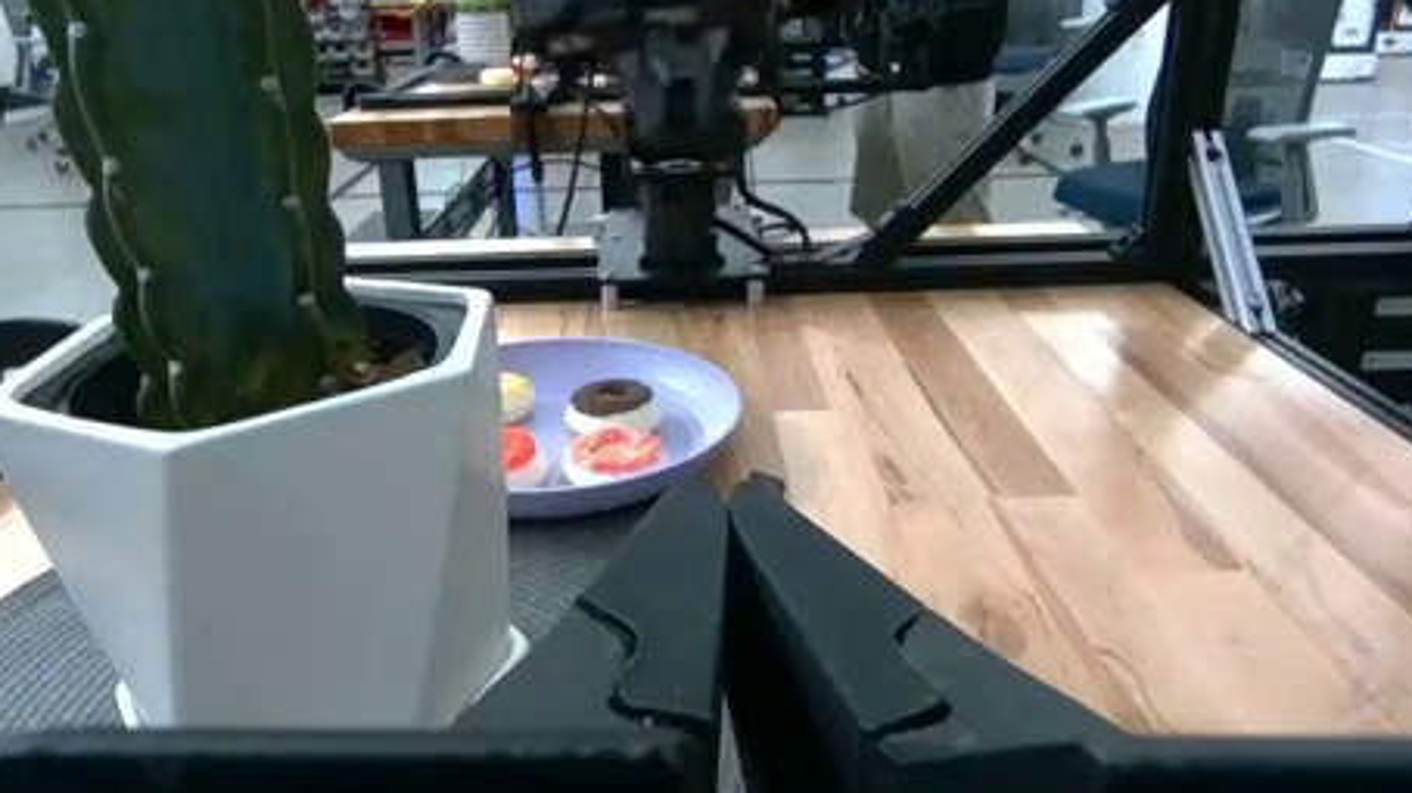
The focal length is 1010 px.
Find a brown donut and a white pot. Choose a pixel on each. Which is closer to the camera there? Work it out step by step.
Brown donut: pixel (611, 396), depth ≈ 54.6 cm
White pot: pixel (278, 545), depth ≈ 25.0 cm
Depths: 25.0 < 54.6
Closer: white pot
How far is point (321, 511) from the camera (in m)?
0.255
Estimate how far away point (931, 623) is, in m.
0.072
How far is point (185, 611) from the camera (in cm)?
24.3
